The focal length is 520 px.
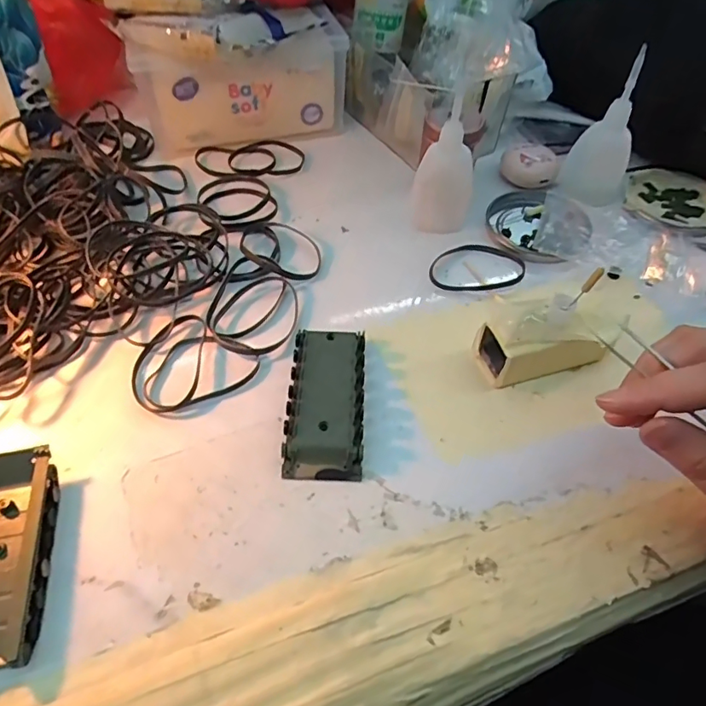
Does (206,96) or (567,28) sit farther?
(567,28)

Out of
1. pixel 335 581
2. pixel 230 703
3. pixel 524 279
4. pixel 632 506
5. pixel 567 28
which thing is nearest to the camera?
pixel 230 703

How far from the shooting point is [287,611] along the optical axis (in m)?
0.233

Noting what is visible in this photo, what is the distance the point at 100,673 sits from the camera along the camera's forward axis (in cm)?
21.9

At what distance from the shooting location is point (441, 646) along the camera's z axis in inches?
8.98

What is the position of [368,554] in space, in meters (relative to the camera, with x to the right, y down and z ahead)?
(0.008, 0.099, 0.254)

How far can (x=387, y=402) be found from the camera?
1.012 ft

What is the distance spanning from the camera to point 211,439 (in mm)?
293

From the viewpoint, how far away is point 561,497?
0.274 m

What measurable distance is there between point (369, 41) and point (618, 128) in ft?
0.765

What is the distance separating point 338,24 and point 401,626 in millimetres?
454

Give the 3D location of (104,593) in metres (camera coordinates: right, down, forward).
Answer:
(-0.116, 0.112, 0.242)

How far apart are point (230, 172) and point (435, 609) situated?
376mm

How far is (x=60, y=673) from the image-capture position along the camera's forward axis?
0.221 metres

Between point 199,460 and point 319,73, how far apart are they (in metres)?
0.346

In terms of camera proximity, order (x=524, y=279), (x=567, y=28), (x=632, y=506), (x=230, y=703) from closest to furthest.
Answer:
1. (x=230, y=703)
2. (x=632, y=506)
3. (x=524, y=279)
4. (x=567, y=28)

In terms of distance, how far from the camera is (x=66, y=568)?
9.77 inches

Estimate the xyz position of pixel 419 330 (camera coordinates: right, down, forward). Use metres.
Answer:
(0.044, -0.015, 0.346)

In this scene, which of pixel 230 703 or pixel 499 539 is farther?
pixel 499 539

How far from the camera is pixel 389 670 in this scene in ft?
0.723

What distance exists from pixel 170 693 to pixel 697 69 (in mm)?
627

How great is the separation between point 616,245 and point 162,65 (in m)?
0.379
